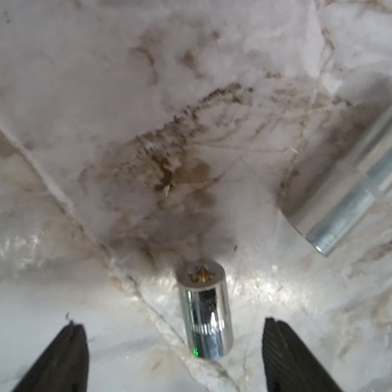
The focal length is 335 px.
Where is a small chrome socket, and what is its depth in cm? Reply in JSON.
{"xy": [204, 314], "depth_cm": 10.4}
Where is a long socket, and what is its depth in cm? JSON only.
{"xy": [360, 178], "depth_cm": 10.0}
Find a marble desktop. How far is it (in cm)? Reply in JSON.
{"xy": [16, 47], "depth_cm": 9.5}
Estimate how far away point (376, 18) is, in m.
0.104
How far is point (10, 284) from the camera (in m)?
0.110
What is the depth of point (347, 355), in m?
0.130
